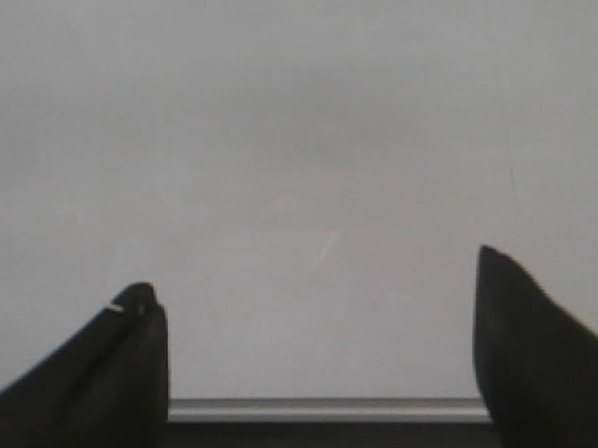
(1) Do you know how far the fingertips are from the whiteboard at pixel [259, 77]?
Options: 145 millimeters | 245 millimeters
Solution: 245 millimeters
